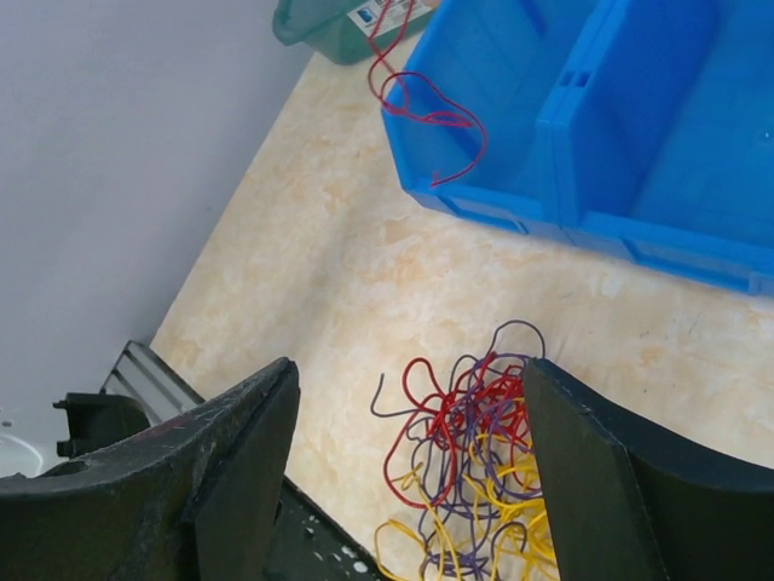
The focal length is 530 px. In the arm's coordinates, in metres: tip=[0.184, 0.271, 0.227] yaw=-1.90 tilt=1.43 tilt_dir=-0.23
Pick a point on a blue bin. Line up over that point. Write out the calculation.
Blue bin: pixel (695, 120)
Where the gripper would land: (623, 486)
Gap right in the image ≈ 0.099 m
Gap up in the image ≈ 0.231 m
Image right, in the arm's axes = (cos(yaw), sin(yaw)) = (cos(-1.90), sin(-1.90)) = (-0.323, -0.946)
Image up, in the arm's axes = (-sin(yaw), cos(yaw)) = (0.946, -0.323)
Move = gap right × image right + gap up × image up = 0.099 × (-0.323, -0.946) + 0.231 × (0.946, -0.323) = (0.187, -0.168) m
Target = tip + move = (0.184, 0.271) + (0.187, -0.168) = (0.371, 0.103) m
Length of the move = √(0.187² + (-0.168)²) = 0.251 m
Lined up already (within 0.02 m)? 0.251 ≥ 0.02, so no
